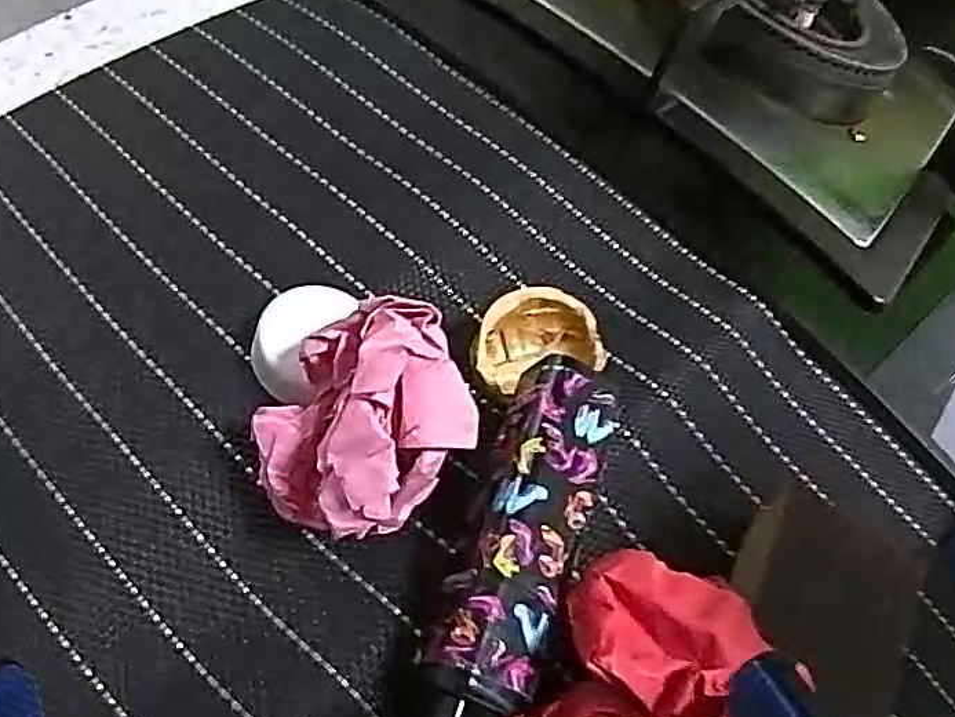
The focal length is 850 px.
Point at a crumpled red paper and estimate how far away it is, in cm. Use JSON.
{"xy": [633, 674], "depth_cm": 15.3}
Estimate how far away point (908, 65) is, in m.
0.366
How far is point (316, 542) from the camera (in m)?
0.199
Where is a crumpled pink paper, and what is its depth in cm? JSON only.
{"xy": [361, 417], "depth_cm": 17.0}
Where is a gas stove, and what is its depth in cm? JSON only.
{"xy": [790, 51], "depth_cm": 28.3}
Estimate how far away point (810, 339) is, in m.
0.256
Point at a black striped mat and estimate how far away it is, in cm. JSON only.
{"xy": [47, 384], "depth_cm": 20.8}
